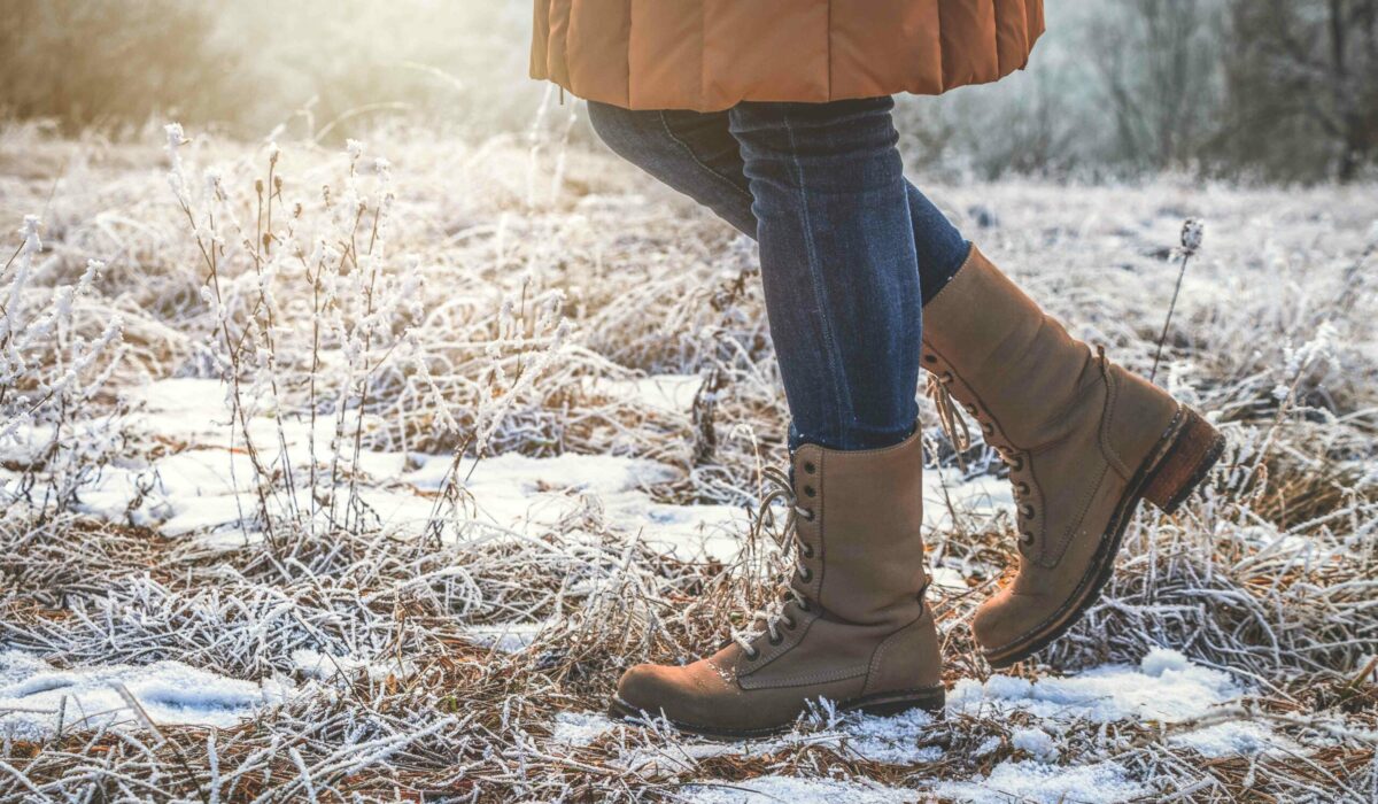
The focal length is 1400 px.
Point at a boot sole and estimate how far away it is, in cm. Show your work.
Location: (856, 703)
Edge pixels: (611, 714), (944, 701)
Apparent span = √((944 - 611)² + (714 - 701)²) = 333 px
True span ≈ 28.3 cm
Depth = focal length × true span / apparent span = 1400 × 28.3 / 333 = 119.0 cm
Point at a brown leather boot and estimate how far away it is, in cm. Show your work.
Location: (1055, 446)
Edge pixels: (973, 247), (1097, 595)
Apparent span = √((1097 - 973)² + (595 - 247)²) = 369 px
True span ≈ 32.7 cm
Depth = focal length × true span / apparent span = 1400 × 32.7 / 369 = 124.1 cm
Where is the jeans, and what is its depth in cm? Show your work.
Location: (818, 246)
Edge pixels: (729, 110), (916, 417)
Apparent span = √((916 - 729)² + (417 - 110)²) = 359 px
True span ≈ 28.1 cm
Depth = focal length × true span / apparent span = 1400 × 28.1 / 359 = 109.6 cm
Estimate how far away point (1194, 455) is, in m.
1.26
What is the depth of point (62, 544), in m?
1.40
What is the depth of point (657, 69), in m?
1.04
